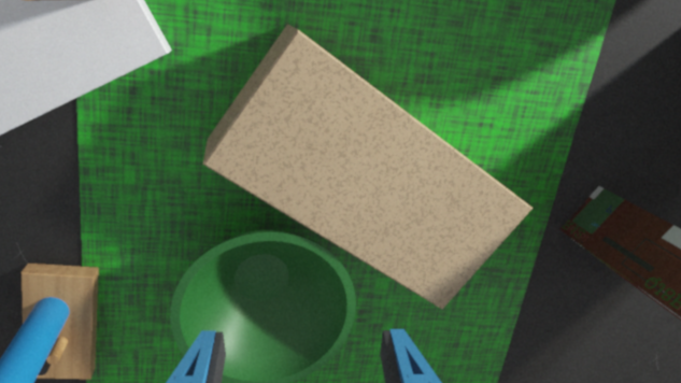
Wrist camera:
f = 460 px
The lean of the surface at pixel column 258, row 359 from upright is 34°.
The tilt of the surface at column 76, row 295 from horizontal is 0°.
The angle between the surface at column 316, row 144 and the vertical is 90°.
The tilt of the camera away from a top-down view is 27°.
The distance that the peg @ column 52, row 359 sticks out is 1.4 centimeters.
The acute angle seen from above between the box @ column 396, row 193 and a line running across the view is 38°.
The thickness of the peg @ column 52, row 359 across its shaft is 0.6 centimeters.
